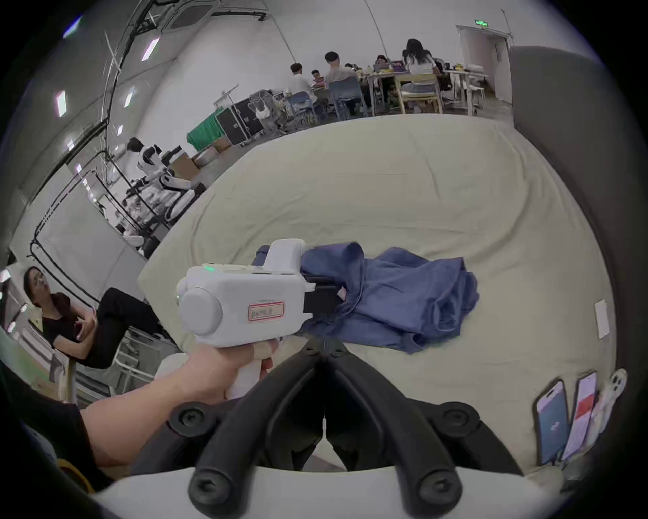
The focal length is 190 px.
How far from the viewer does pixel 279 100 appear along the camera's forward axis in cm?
306.2

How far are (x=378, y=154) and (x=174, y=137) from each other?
997.7cm

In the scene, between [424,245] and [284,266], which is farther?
[424,245]

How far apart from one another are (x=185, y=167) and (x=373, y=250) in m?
7.627

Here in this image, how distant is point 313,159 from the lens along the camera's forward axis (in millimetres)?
778

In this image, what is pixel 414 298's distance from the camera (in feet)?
0.830

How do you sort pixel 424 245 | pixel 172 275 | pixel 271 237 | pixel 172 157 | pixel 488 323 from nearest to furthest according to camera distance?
pixel 488 323 → pixel 424 245 → pixel 271 237 → pixel 172 275 → pixel 172 157

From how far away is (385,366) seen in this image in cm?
24.8

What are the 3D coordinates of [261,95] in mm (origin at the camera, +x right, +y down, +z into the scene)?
(-1159, -3062, 2604)

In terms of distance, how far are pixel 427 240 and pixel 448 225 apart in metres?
0.067

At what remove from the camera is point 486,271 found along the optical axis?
268mm

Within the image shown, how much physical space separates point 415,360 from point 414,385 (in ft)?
0.128

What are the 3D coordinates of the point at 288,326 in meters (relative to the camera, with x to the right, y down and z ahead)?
(-0.036, 0.067, 0.185)

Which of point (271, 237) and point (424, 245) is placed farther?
point (271, 237)

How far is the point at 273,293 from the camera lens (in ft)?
0.559

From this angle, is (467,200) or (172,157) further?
(172,157)

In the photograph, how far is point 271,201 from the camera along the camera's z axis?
0.654 meters

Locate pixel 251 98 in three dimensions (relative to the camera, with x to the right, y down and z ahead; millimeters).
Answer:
(-1389, -3096, 2668)

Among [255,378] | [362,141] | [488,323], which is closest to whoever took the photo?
[255,378]

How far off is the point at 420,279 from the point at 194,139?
10134mm

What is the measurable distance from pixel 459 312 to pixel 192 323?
308 mm

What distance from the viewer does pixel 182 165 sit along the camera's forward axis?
16.428 ft

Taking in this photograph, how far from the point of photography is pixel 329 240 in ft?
1.442
